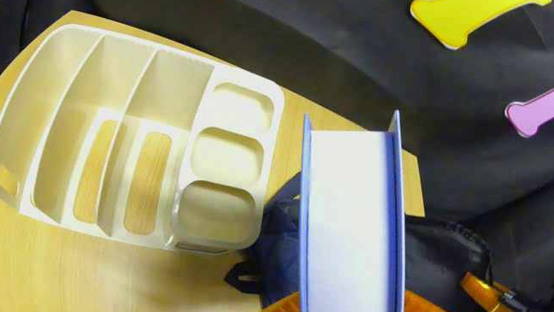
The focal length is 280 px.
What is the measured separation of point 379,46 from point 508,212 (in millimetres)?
759

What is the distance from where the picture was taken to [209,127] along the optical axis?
0.305 m

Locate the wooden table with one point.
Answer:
(61, 294)

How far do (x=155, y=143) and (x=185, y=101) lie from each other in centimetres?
10.4

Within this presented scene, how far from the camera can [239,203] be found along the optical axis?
1.007ft

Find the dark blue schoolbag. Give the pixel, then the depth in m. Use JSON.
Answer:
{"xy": [279, 251], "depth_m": 0.407}

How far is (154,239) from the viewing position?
0.361 m

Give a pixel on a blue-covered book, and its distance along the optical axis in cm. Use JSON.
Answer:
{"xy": [351, 251], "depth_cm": 9.4}

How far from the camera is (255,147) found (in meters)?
0.332

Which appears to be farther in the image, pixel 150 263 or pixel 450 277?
pixel 150 263

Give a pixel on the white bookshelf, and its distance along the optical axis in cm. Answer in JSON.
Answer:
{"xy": [138, 149], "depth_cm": 40.7}

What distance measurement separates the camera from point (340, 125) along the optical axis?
0.668m

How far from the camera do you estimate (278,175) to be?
1.706ft

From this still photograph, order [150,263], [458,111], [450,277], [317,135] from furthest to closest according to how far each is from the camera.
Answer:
[458,111] → [150,263] → [450,277] → [317,135]

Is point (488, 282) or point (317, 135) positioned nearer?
point (317, 135)

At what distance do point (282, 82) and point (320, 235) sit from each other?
0.564 m

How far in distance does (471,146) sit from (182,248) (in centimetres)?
77.0

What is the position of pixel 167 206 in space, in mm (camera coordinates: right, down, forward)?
(-174, 82, 394)

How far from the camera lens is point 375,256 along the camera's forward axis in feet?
0.298

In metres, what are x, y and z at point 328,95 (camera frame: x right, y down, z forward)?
(0.116, -0.164, 0.619)

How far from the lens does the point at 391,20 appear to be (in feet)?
1.355
